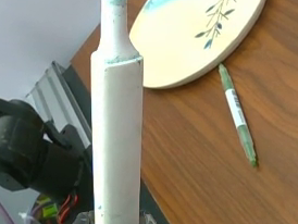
Prompt: Is the surface at (182,61) in excess of 300 mm from the lens?
Response: Yes.

Prompt: Which sits in front relative to the camera, the surface at (119,25) or the surface at (180,65)?
Response: The surface at (119,25).

Prompt: Depth reading at the surface at (144,47)? Roughly is fine.
Response: 575 mm.

